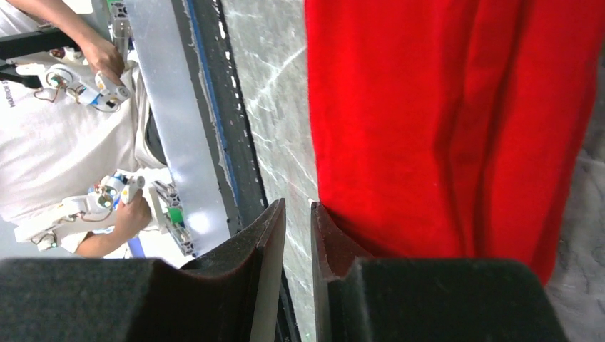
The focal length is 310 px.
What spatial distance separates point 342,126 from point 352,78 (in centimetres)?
1.9

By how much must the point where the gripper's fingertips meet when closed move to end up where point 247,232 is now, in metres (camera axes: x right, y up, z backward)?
(-0.014, -0.002, 0.047)

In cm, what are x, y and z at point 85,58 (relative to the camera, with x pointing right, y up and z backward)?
(-62.8, 31.4, -86.6)

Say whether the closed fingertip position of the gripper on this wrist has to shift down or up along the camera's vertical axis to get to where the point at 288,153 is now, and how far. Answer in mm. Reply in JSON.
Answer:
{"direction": "up", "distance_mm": 29}

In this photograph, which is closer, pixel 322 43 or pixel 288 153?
pixel 322 43

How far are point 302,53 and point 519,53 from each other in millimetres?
113

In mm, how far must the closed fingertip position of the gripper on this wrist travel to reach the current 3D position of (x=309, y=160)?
46

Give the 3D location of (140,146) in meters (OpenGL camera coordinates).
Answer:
(-0.515, 0.071, -0.945)

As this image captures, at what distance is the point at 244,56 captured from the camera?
226mm

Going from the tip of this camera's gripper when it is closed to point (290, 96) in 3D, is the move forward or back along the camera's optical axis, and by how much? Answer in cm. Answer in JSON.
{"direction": "forward", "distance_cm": 3.9}

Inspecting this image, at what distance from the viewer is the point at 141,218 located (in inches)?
36.12

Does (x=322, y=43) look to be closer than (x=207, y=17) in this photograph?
Yes

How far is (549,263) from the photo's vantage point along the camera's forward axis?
0.083m

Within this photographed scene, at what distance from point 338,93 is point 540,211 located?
0.242 feet

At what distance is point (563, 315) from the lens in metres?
0.091

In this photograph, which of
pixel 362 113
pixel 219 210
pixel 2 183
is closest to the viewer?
pixel 362 113

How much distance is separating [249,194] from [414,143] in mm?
215

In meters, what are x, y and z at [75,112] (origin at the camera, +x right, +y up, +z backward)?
(-0.665, 0.162, -0.875)

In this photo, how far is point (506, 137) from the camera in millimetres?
79

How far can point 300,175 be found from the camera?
0.202 metres

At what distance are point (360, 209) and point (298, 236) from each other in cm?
11.3

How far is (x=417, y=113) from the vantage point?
97 mm

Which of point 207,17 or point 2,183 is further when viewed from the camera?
point 2,183

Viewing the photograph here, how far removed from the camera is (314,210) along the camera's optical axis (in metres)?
0.129

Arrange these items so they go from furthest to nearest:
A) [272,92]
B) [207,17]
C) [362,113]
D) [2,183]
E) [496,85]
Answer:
[2,183]
[207,17]
[272,92]
[362,113]
[496,85]

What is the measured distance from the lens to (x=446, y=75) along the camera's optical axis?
8.6 cm

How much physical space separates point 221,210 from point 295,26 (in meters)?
0.275
